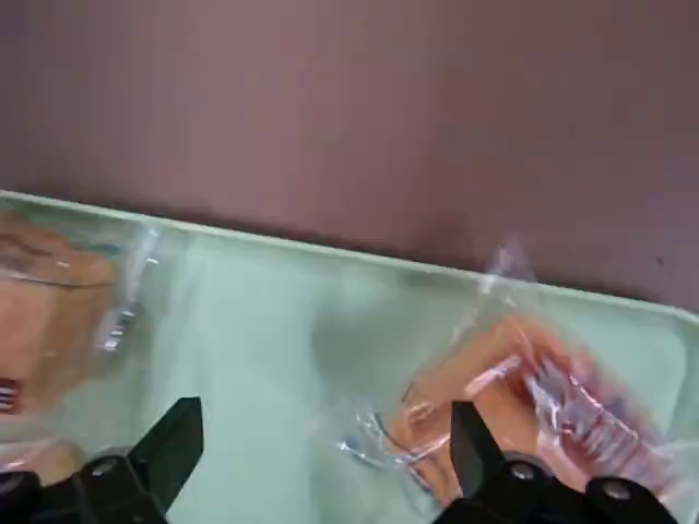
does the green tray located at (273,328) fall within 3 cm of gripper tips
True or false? false
